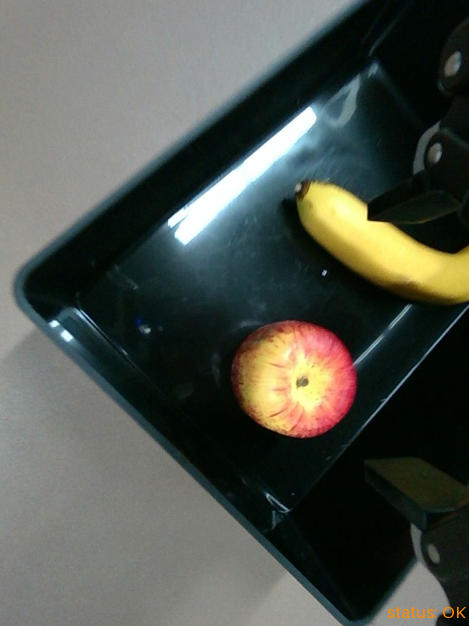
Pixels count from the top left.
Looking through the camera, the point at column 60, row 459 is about 0.257 meters away.
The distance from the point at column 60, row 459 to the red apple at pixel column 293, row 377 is 0.159 meters.
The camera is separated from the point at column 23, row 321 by 0.252 meters.
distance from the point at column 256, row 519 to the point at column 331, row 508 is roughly 0.092 meters
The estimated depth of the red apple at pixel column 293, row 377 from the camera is 0.220 meters.
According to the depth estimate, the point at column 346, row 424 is 0.311 meters from the camera.
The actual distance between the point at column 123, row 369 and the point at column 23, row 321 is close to 0.071 meters.
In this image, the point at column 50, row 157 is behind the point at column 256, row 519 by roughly 0.048 meters.
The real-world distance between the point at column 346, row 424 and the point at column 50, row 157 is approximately 0.282 meters.
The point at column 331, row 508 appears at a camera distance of 0.276 meters.
